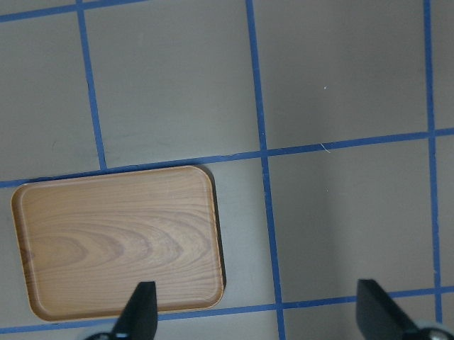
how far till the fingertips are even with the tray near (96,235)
366 mm

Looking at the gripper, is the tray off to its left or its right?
left

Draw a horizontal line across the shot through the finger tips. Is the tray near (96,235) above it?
yes

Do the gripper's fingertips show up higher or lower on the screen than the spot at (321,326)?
higher

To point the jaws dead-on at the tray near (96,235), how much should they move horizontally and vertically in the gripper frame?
left 230 mm, then down 89 mm

